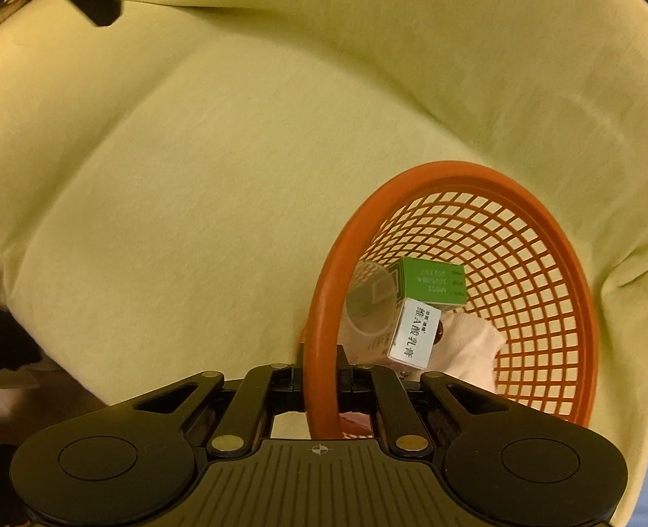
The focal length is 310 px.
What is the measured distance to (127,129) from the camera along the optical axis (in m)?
0.340

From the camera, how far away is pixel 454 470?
0.046m

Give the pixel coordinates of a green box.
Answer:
[430, 285]

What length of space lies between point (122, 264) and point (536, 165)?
63.6 centimetres

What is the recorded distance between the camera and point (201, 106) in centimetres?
38.8

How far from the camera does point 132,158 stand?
333 millimetres

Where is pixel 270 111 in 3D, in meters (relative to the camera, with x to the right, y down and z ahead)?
(-0.078, -0.223, 0.418)

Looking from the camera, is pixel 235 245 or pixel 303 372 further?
pixel 235 245

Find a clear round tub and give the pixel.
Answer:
(371, 306)

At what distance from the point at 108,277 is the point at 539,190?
2.253 feet

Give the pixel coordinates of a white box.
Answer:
[413,337]

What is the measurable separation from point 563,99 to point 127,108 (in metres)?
0.644

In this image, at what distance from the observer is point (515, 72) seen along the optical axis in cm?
33.5

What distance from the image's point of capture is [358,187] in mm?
406

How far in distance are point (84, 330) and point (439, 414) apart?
34.6 centimetres

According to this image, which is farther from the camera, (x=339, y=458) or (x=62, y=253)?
(x=62, y=253)

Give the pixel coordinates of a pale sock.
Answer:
[467, 352]

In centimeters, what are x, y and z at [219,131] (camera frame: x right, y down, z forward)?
(-14.1, -18.0, 38.5)

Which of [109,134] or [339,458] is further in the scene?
[109,134]

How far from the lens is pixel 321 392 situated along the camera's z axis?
85mm

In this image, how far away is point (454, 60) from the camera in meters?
0.375
